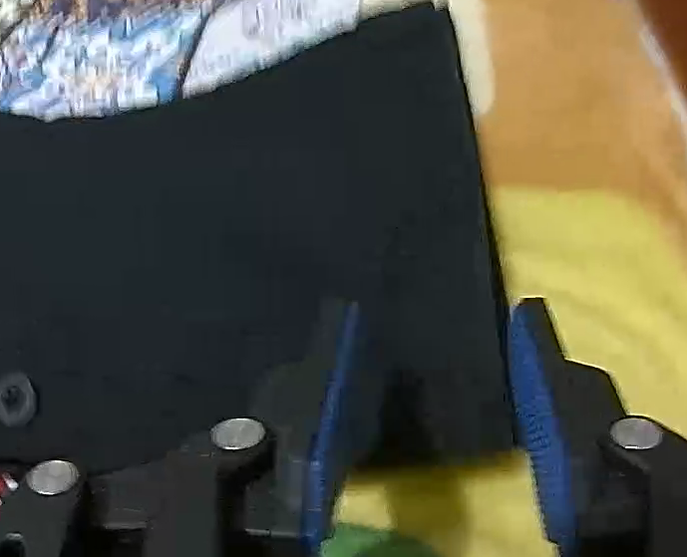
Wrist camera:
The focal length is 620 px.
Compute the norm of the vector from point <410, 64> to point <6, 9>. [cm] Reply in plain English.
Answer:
The direct distance between point <410, 64> and point <6, 9> works out to 36.1 centimetres.
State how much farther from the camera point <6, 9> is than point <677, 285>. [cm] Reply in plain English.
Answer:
Taking point <677, 285> as the reference, point <6, 9> is farther away by 20.2 centimetres.
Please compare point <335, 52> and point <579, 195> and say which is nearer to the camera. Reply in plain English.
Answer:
Between point <335, 52> and point <579, 195>, the lens is nearest to point <579, 195>.
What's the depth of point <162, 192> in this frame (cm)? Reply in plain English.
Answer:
The depth of point <162, 192> is 21.4 centimetres.
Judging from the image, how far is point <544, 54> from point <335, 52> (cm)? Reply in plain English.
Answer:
The actual distance between point <544, 54> and point <335, 52> is close to 8.6 centimetres.
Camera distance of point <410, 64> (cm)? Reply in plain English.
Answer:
In camera coordinates, point <410, 64> has a depth of 22.2 centimetres.
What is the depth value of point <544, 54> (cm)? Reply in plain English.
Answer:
Point <544, 54> has a depth from the camera of 22.8 centimetres.
